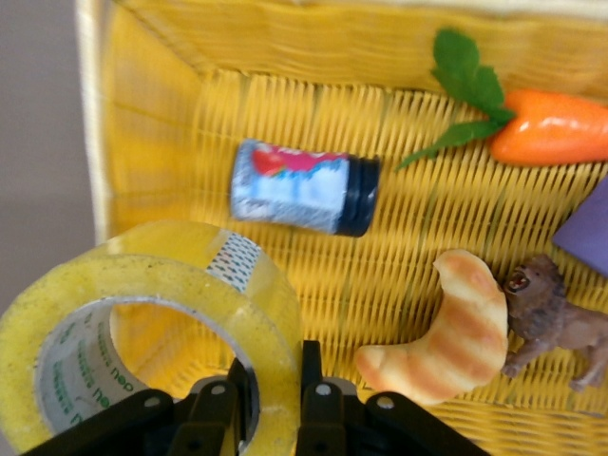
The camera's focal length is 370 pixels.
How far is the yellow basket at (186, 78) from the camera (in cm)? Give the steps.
Actual size ≈ 30.0 cm
Edge pixels: (94, 198), (584, 198)
Apparent size = 584 − 94 = 490 px
Depth = focal length × actual size / apparent size = 370 × 30.0 / 490 = 22.7 cm
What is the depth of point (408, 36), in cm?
17.9
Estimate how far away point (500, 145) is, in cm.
20.6
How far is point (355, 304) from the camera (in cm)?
27.0
